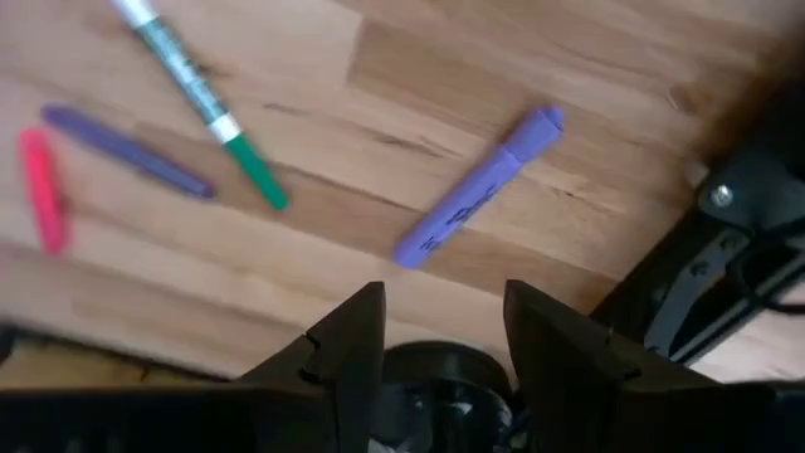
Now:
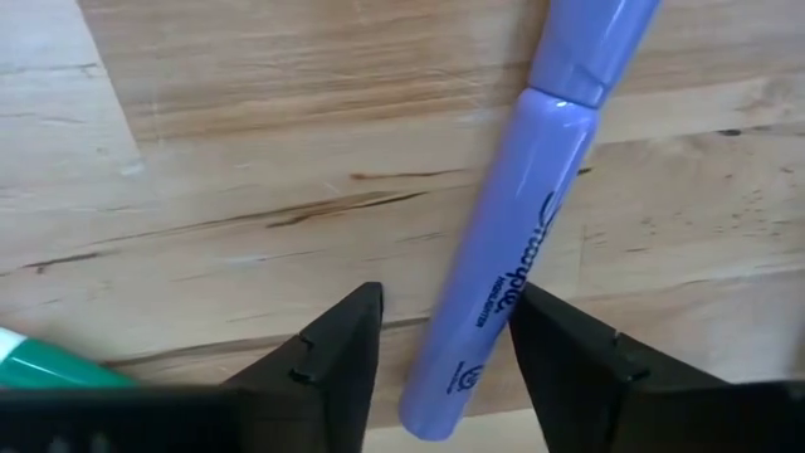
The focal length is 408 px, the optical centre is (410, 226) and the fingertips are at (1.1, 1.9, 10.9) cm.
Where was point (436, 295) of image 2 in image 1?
[432, 203]
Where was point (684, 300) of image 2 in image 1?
[523, 256]
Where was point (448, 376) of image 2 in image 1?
[423, 241]
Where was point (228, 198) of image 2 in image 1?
[366, 119]
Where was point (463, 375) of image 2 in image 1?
[430, 243]
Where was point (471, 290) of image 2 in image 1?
[447, 205]
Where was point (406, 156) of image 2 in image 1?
[445, 140]
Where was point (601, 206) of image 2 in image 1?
[512, 199]
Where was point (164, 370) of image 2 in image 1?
[285, 177]
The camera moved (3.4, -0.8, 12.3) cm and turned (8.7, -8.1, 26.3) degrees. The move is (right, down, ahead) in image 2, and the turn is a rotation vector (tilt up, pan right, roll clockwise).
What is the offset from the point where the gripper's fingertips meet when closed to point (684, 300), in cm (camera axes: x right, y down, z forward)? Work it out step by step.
Match in image 1: (523, 256)
Lens distortion: small
With the camera's turn undone = (523, 256) rotated by (-8.7, 8.1, -26.3) degrees = (604, 250)
Shift in x = 604 - 684 = -80 px
Pixels from centre = 604 - 410 = 194 px
Depth = (focal length · move right - pixels from centre · move ahead) / shift = (408 · 3.4 - 194 · 12.3) / (-80) = (1387.2 - 2386.2) / (-80) = -999 / (-80) = 12.5 cm
Right of the camera = (x - centre x) · depth / focal length = (684 - 410) · 12.5 / 408 = 8.4 cm
Down from the camera = (y - centre y) · depth / focal length = (300 - 226) · 12.5 / 408 = 2.3 cm
From the fingertips = (right, down, depth) - fingertips = (8.4, 2.3, 12.5) - (1.1, 1.9, 10.9) = (7.3, 0.4, 1.6) cm
Between the fingers? no
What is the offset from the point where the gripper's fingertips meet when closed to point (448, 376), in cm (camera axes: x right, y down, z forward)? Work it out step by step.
Match in image 1: (423, 241)
Lens distortion: small
With the camera's turn undone = (423, 241) rotated by (-8.7, 8.1, -26.3) degrees = (500, 282)
Shift in y = 282 - 376 = -94 px
Pixels from centre = 282 - 226 = 56 px
Depth = (focal length · move down - pixels from centre · move ahead) / shift = (408 · (-0.8) - 56 · 12.3) / (-94) = (-326.4 - 688.8) / (-94) = -1015.2 / (-94) = 10.8 cm
Right of the camera = (x - centre x) · depth / focal length = (448 - 410) · 10.8 / 408 = 1.0 cm
Down from the camera = (y - centre y) · depth / focal length = (376 - 226) · 10.8 / 408 = 4.0 cm
From the fingertips = (right, down, depth) - fingertips = (1.0, 4.0, 10.8) - (1.1, 1.9, 10.9) = (-0.1, 2.1, -0.1) cm
Between the fingers? no
